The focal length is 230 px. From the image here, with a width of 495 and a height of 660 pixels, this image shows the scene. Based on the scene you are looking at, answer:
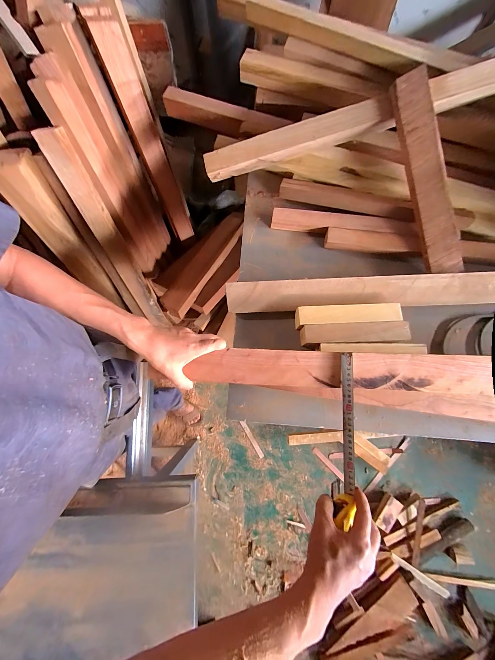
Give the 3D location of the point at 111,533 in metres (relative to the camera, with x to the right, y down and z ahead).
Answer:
(-0.295, 0.443, 0.507)

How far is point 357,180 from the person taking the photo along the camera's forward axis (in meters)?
0.585

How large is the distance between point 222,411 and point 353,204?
3.589 feet

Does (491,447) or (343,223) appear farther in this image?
(491,447)

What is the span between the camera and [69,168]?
0.654 metres

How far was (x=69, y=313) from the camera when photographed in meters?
0.357

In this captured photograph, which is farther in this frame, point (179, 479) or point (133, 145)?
point (133, 145)

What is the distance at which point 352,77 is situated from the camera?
567 millimetres

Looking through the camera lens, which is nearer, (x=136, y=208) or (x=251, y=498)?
(x=136, y=208)

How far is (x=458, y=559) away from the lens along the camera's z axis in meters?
1.107

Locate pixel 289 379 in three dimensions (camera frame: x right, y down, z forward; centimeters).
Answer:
(7.9, 9.5, 44.4)

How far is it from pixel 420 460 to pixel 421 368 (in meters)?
1.226

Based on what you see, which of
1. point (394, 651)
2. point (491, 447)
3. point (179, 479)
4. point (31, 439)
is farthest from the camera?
point (491, 447)

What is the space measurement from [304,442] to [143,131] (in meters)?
1.380

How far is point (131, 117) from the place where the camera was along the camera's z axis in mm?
706

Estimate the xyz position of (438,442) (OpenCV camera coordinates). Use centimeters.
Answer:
(107.7, 63.3, 131.2)

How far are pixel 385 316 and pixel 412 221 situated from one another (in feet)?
0.835

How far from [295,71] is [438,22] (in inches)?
54.06

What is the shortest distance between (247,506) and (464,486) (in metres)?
1.132

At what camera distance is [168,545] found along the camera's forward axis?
51.8 centimetres

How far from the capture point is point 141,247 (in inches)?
33.97

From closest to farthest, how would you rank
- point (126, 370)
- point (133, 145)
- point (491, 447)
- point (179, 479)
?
1. point (126, 370)
2. point (179, 479)
3. point (133, 145)
4. point (491, 447)

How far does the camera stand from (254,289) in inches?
20.98
